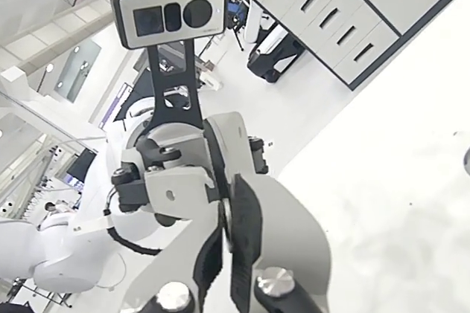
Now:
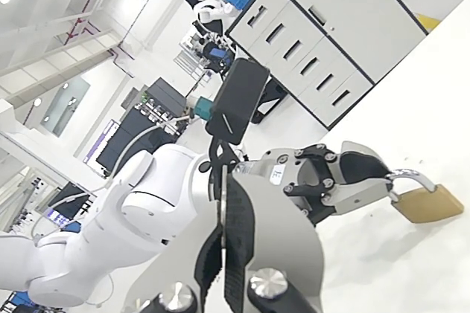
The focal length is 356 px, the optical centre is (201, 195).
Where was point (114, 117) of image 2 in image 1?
[127, 80]
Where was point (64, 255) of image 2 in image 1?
[66, 238]
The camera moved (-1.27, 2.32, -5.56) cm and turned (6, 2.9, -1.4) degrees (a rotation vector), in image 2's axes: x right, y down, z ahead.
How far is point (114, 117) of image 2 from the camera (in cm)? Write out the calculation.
Same point in image 1: (127, 80)
Lens distortion: small
Without the rotation = (127, 80) rotated by (-6, -2.9, 1.4) degrees = (113, 117)
Parallax in x = 113 - 114 = -1 px, too small to triangulate
Estimated depth ≈ 682.1 cm
